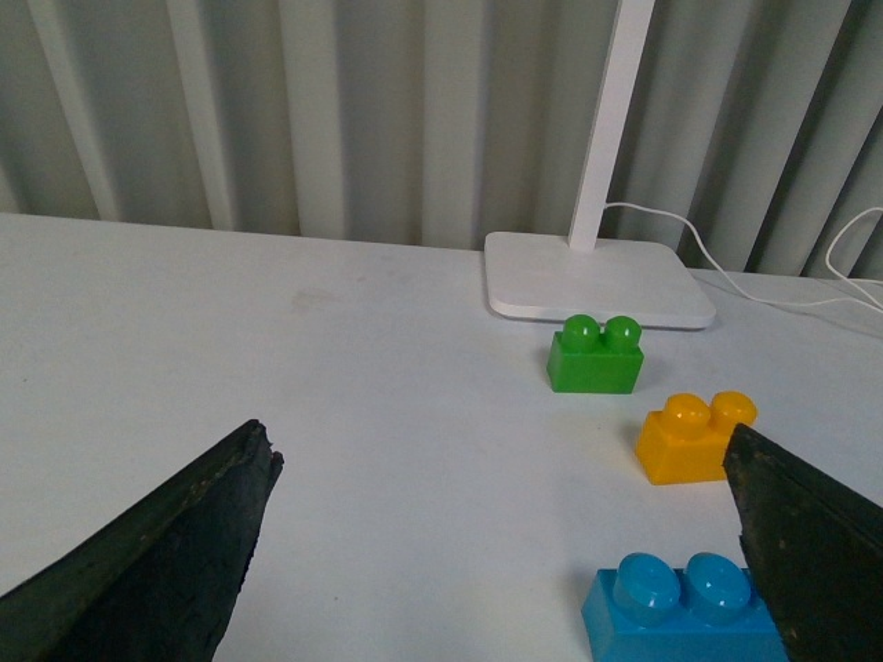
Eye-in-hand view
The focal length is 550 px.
Measured left/right from the fingertips, the yellow block sits 5.5 in right.
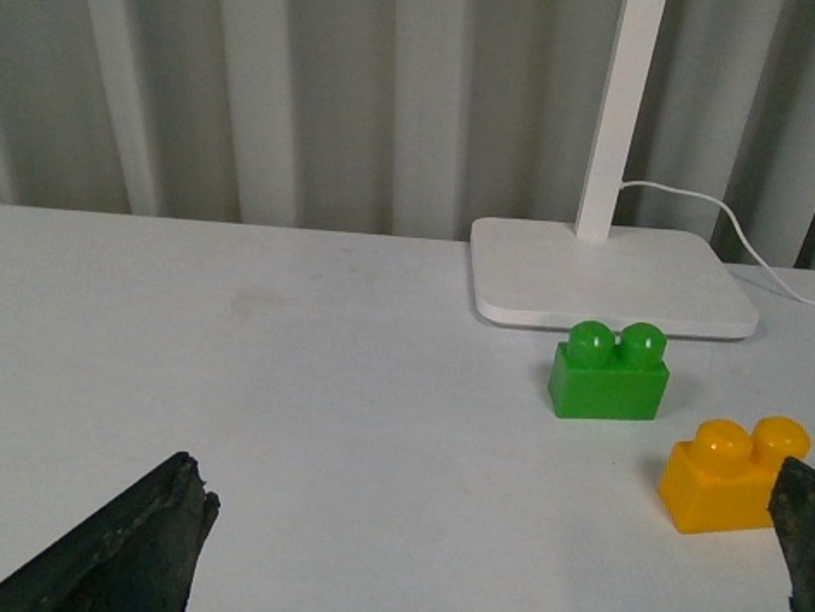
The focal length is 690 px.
Measured left/right from the fingertips, the yellow block sits 5.5 in right.
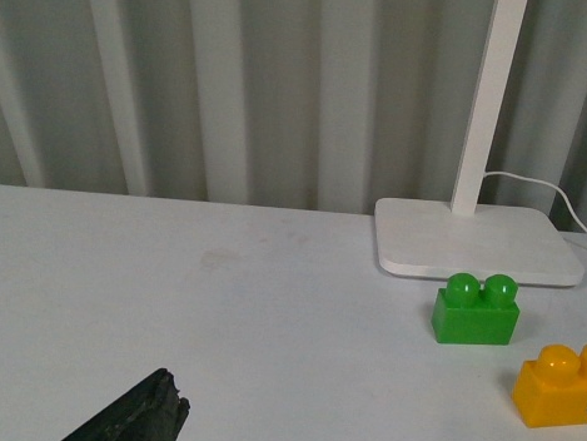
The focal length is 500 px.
Measured left/right from the fingertips, the yellow block sits 5.5 in right.
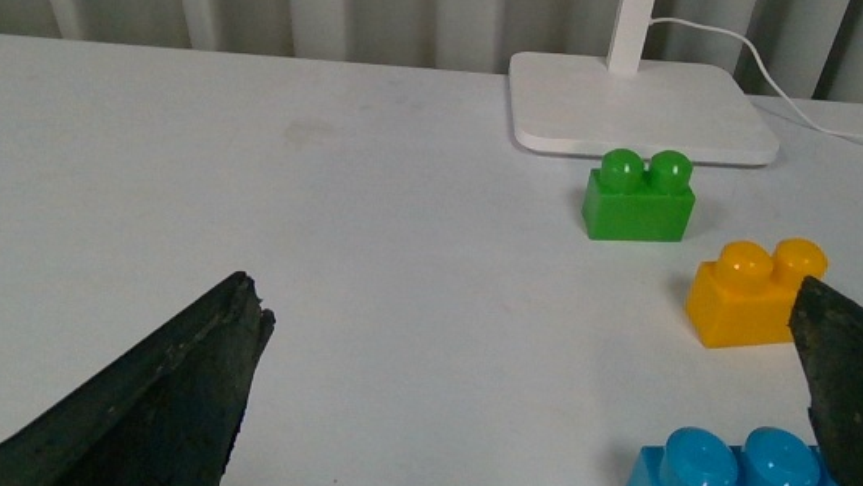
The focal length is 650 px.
Measured left/right from the fingertips, the yellow block sits 5.5 in right.
